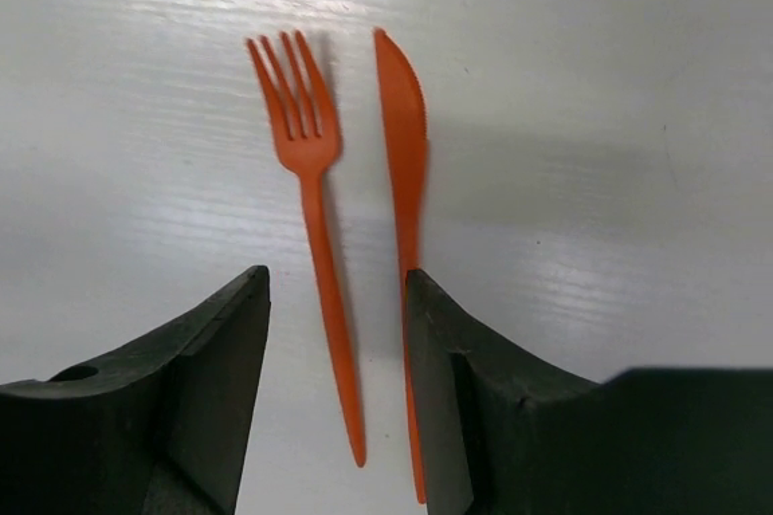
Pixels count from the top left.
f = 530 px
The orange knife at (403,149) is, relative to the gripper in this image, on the right.
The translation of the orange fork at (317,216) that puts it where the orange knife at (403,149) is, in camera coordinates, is 1.1in right, 0.9in up and 0.4in back.
